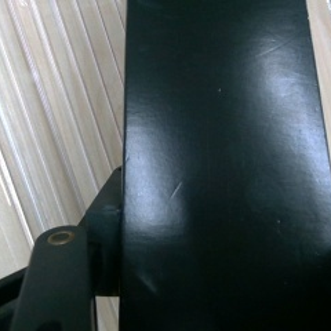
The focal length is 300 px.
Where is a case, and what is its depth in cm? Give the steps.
Pixel: (229, 138)
Opposite edges: (123, 165), (330, 165)
Size in pixels = 330 − 123 = 207 px
Real size ≈ 5.2 cm
Depth = focal length × real size ÷ size in pixels = 300 × 5.2 ÷ 207 = 7.5 cm
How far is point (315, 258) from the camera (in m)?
0.07
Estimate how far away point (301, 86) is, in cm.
8.0
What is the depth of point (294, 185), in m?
0.07
